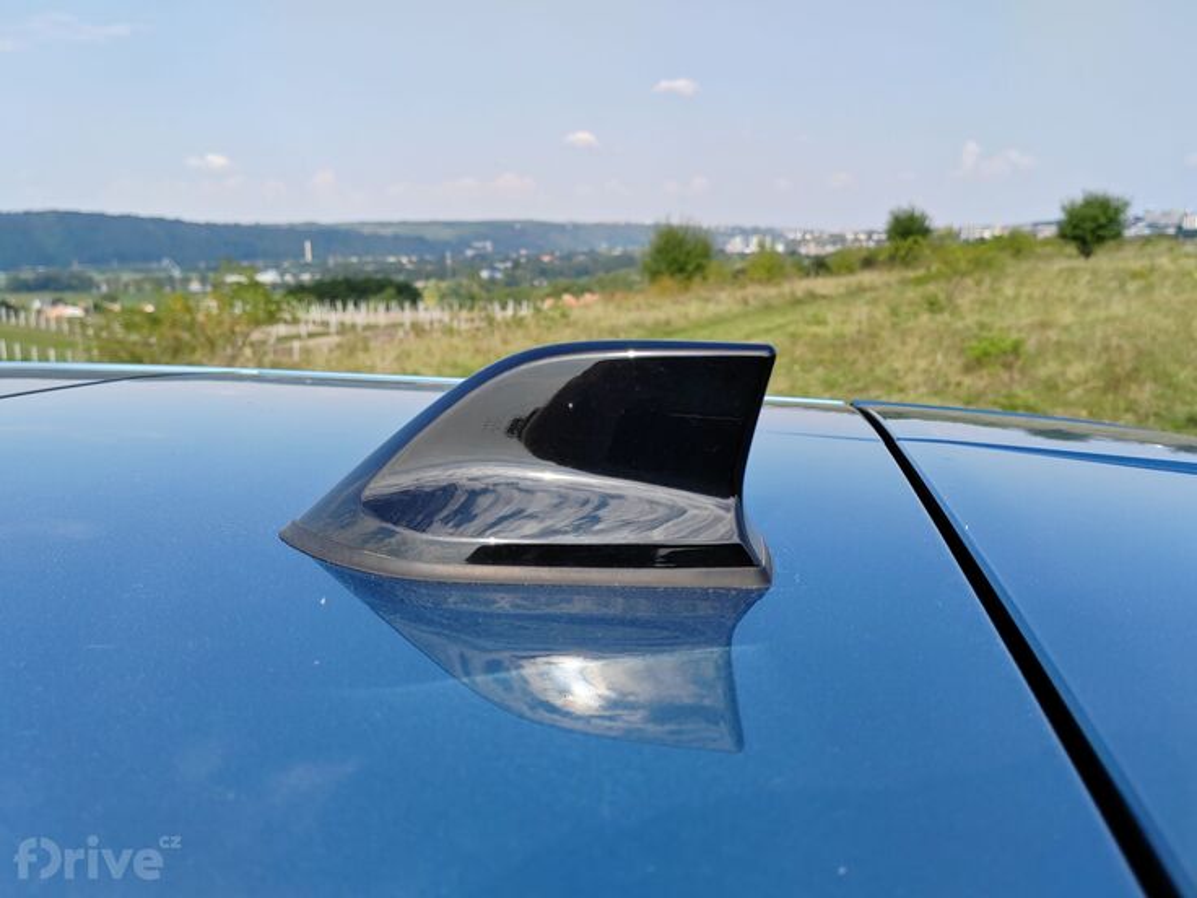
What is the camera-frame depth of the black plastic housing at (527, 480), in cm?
30.7
